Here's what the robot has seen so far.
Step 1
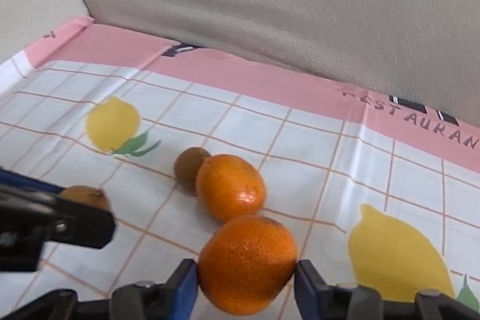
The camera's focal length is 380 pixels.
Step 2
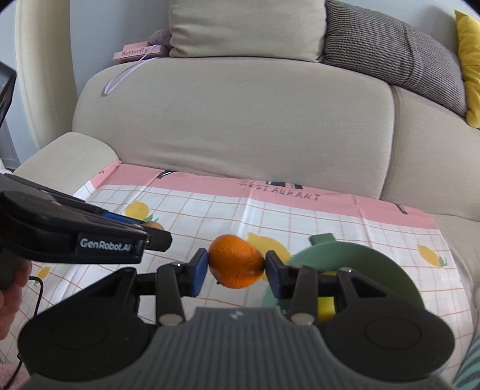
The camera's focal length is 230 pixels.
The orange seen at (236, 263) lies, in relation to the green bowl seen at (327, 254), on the left side of it in the image.
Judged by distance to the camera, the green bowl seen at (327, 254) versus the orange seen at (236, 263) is farther.
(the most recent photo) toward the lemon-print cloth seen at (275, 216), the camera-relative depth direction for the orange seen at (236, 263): farther
